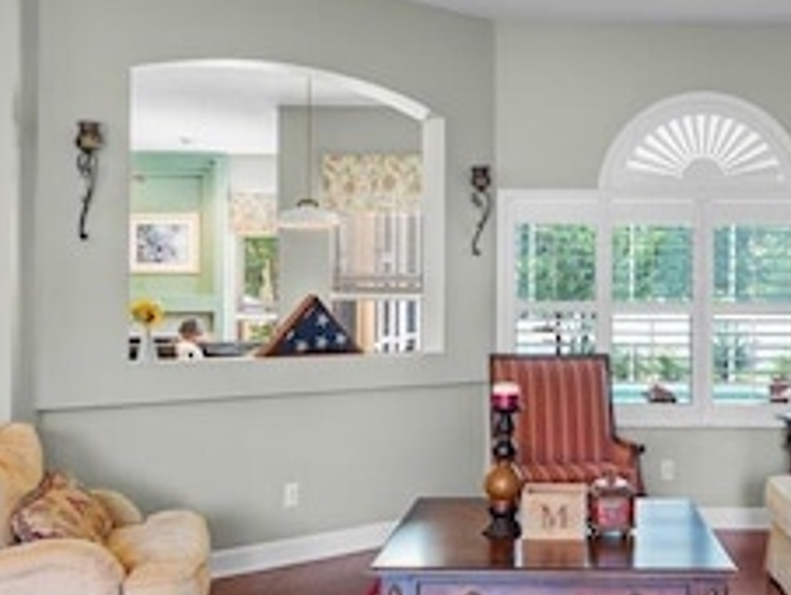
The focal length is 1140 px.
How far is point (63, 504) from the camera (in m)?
3.81
